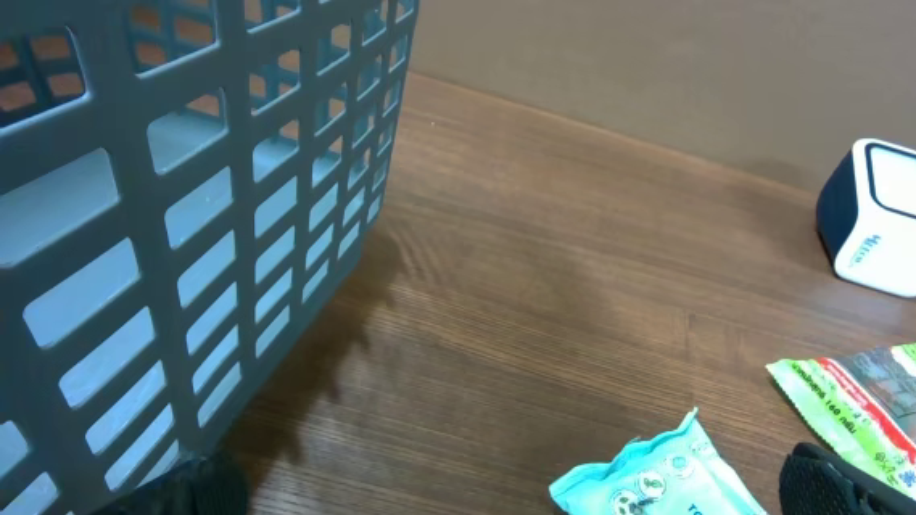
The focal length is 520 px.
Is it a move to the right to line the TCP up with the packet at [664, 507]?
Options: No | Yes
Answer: Yes
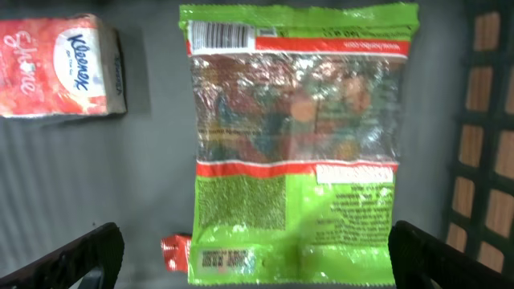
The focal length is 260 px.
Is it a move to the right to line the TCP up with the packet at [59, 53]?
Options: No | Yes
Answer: No
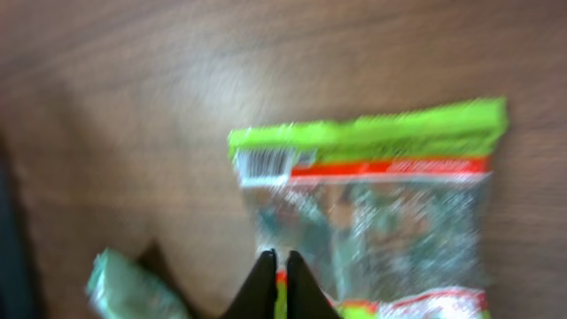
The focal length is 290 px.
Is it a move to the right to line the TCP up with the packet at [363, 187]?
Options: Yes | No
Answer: Yes
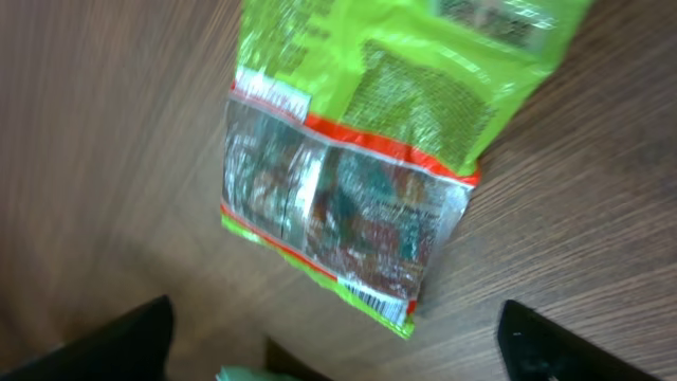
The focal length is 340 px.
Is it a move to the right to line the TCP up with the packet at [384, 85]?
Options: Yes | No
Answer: Yes
